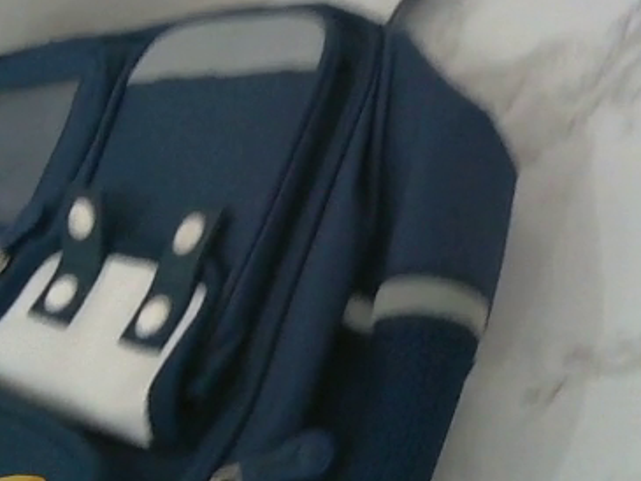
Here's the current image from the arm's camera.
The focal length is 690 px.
point x=274, y=130 range from camera: 26.8 centimetres
point x=510, y=478 distance to camera: 22.0 centimetres
farther one between point x=589, y=409 and point x=187, y=134: Point x=187, y=134
Euclidean distance point x=527, y=415 to point x=187, y=134: 17.6 centimetres
